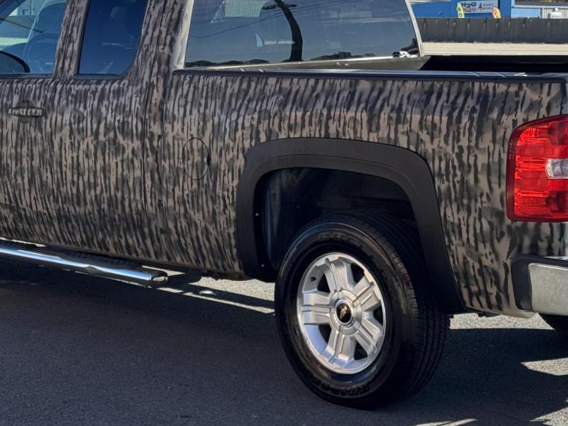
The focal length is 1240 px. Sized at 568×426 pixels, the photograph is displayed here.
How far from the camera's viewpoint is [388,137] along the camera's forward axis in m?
5.01

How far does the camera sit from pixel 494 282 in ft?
15.7

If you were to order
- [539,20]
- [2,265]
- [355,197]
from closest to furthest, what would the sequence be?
[355,197] → [2,265] → [539,20]

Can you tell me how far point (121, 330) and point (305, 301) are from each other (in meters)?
1.63

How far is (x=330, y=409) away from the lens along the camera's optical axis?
17.9ft

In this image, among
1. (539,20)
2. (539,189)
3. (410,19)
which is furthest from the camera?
(539,20)

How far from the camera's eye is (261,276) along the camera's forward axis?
19.2 feet

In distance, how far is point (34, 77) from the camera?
22.0 feet

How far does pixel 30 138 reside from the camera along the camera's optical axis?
21.8 ft

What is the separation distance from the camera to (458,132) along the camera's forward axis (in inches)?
188

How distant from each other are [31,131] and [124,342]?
1224 mm

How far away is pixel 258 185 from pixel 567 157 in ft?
5.25

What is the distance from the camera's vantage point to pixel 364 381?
5.29m

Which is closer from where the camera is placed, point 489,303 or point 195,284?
point 489,303

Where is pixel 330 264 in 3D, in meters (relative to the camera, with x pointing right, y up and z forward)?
(0.20, -0.22, 5.40)

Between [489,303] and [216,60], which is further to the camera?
[216,60]

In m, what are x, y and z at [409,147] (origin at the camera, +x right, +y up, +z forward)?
(0.50, 0.26, 4.95)

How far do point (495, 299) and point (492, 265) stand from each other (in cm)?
14

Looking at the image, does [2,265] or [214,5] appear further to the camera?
[2,265]

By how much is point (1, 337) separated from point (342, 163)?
94.9 inches

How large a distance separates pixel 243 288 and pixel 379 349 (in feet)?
8.63

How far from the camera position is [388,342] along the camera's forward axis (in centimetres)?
517

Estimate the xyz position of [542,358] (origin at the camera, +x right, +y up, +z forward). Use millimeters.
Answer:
(1295, -731, 6233)
